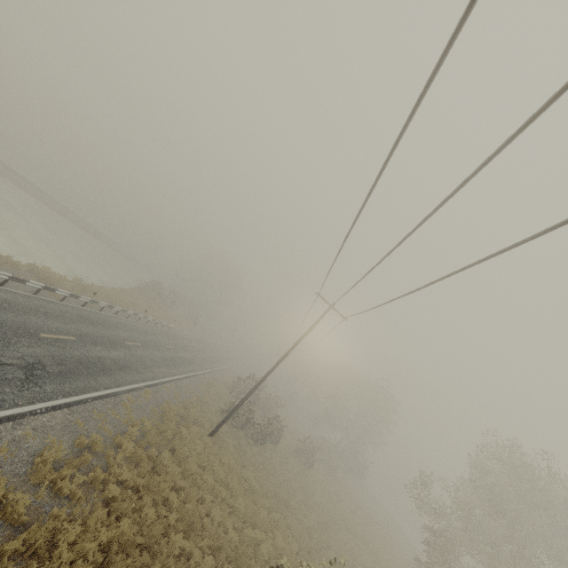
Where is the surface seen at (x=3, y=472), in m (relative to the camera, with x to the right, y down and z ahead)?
(-7.06, 4.74, 7.14)

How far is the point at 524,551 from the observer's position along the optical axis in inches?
620

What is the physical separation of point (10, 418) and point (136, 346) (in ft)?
42.0

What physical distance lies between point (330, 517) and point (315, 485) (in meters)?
4.82

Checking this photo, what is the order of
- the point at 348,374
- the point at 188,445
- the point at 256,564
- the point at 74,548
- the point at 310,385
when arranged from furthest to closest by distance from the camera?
the point at 310,385
the point at 348,374
the point at 188,445
the point at 256,564
the point at 74,548

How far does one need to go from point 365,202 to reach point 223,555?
42.2 ft

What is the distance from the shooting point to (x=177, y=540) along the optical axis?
30.7 feet

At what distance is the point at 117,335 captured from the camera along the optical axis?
19.9m

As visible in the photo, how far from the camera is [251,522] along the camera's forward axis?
13742 mm

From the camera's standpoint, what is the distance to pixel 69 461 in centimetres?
848

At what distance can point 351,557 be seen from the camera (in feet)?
62.2

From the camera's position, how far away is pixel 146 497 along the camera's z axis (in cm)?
955

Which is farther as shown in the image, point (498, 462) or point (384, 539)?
point (384, 539)

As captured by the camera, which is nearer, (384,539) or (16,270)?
(16,270)

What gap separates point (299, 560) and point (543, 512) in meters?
14.6

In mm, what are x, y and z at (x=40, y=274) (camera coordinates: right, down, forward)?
(-15655, -599, 18250)

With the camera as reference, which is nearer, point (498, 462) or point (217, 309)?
point (498, 462)

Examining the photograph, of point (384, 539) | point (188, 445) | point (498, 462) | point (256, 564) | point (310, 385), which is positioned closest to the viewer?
point (256, 564)
